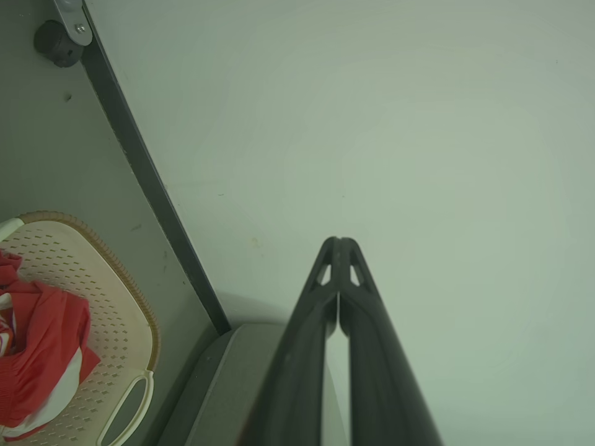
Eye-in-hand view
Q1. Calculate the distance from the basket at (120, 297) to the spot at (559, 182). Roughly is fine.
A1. Around 0.77 metres

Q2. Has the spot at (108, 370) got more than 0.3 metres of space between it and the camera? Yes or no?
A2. Yes

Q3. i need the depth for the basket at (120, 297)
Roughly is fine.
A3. Around 0.47 metres

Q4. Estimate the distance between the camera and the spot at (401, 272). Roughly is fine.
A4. Around 0.68 metres

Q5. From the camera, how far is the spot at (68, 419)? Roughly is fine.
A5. Around 0.43 metres

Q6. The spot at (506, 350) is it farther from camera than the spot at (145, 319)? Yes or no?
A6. Yes

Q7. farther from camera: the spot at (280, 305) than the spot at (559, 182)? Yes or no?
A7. Yes

